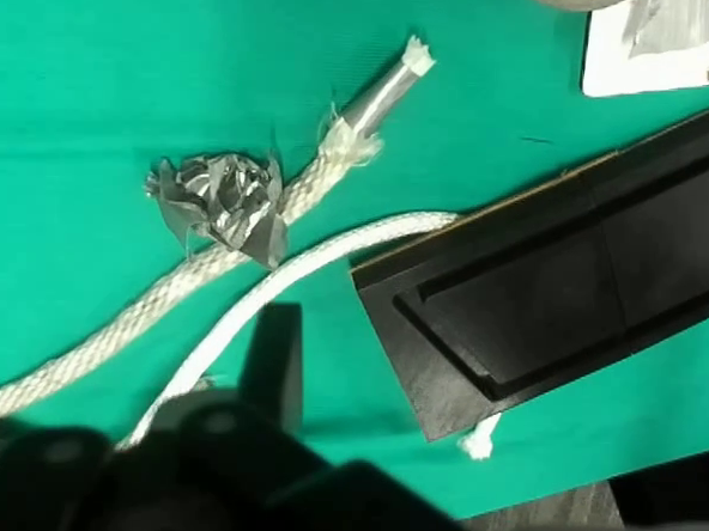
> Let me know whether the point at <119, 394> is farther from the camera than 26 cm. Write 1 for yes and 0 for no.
1
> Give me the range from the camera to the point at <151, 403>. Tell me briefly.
Maybe 57.6 cm.
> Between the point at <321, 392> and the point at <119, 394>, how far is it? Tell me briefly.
It's about 13.2 cm.
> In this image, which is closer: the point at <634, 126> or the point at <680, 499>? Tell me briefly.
Closer: the point at <634, 126>
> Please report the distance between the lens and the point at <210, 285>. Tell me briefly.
The depth is 53.7 cm.
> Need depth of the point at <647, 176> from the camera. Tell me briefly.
Its depth is about 53.7 cm.
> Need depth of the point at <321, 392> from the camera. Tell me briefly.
About 60.1 cm from the camera.
